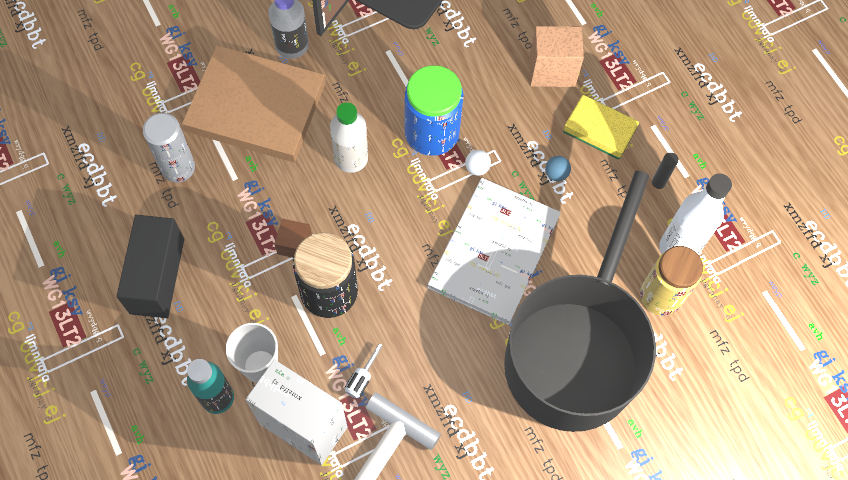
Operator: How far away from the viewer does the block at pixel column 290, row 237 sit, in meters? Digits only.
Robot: 1.58
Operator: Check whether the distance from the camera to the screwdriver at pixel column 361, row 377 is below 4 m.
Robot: yes
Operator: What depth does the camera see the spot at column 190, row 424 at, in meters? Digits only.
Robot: 1.51
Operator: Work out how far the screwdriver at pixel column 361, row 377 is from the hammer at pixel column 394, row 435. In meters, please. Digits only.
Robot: 0.10
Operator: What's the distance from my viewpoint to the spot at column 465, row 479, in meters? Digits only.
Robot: 1.49
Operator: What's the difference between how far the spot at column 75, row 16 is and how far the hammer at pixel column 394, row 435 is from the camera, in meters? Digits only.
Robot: 0.28
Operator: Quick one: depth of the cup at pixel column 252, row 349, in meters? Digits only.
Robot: 1.54
